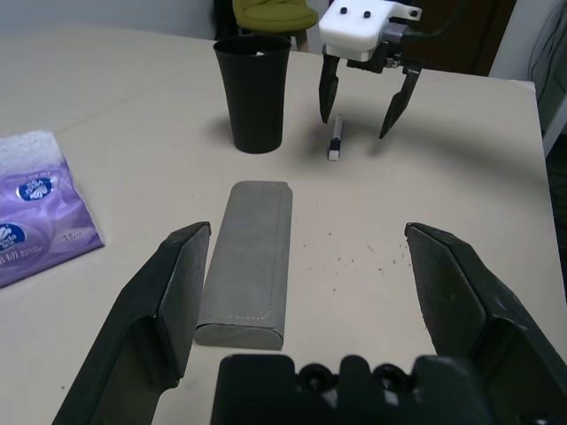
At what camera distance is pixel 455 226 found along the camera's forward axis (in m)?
0.317

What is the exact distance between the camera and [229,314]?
21.9cm

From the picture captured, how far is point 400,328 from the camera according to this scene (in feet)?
0.783

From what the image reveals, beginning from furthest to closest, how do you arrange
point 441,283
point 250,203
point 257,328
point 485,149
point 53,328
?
point 485,149 > point 250,203 > point 53,328 > point 257,328 > point 441,283

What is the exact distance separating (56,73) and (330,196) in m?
0.609

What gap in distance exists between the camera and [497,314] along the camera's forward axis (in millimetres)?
75

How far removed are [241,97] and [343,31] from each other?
13.3 centimetres

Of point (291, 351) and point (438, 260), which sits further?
point (291, 351)

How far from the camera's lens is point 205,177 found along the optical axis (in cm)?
38.2

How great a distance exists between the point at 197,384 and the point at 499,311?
0.619 ft

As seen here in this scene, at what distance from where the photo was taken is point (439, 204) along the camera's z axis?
34.1 centimetres

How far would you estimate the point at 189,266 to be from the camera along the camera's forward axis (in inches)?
3.93

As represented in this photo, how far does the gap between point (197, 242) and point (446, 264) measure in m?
0.073

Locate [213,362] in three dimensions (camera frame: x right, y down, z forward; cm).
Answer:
(-4.5, 9.6, 22.2)

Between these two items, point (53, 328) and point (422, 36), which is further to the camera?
point (422, 36)

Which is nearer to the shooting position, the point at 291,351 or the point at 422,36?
the point at 291,351

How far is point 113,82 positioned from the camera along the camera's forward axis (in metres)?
0.605

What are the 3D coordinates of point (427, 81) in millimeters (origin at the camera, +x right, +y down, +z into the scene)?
(249, -228, 599)

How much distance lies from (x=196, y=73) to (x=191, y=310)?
63.1 centimetres

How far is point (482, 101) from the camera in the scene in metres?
0.531

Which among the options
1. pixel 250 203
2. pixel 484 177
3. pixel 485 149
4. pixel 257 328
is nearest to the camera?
pixel 257 328

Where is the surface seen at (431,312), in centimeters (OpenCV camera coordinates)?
(4.3, 2.9, 10.1)

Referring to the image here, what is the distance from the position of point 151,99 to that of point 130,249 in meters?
0.333
